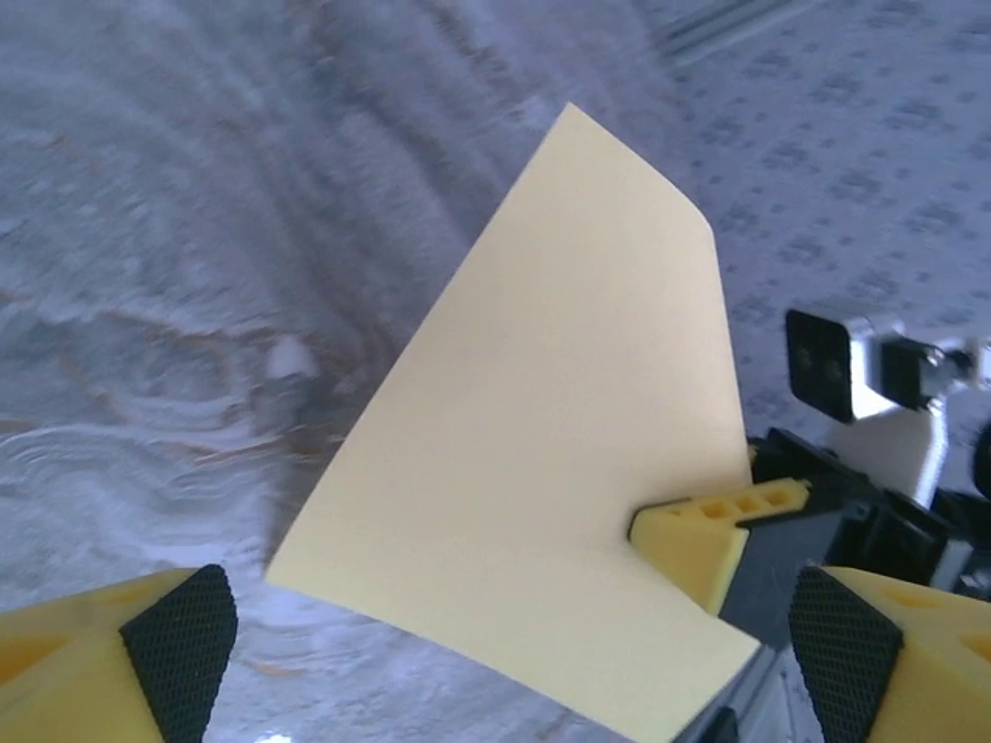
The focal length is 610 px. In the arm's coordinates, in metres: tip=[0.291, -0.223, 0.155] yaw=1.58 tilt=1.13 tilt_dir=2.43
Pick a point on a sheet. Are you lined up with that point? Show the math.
Sheet: at (542, 449)
Going straight down, the gripper lands at: (109, 580)
Gap right in the picture ≈ 0.095 m
Gap up in the picture ≈ 0.043 m
Picture right, in the arm's axes = (cos(yaw), sin(yaw)) = (cos(1.58), sin(1.58)) = (-0.009, 1.000)
Picture up, in the arm's axes = (-sin(yaw), cos(yaw)) = (-1.000, -0.009)
Move = gap right * picture right + gap up * picture up = 0.095 * (-0.009, 1.000) + 0.043 * (-1.000, -0.009) = (-0.044, 0.095) m
New position = tip + move = (0.291, -0.223) + (-0.044, 0.095) = (0.247, -0.128) m
Length of the move = sqrt((-0.044)^2 + 0.095^2) = 0.105 m
Lined up (within 0.02 m)? 0.105 >= 0.02, so no
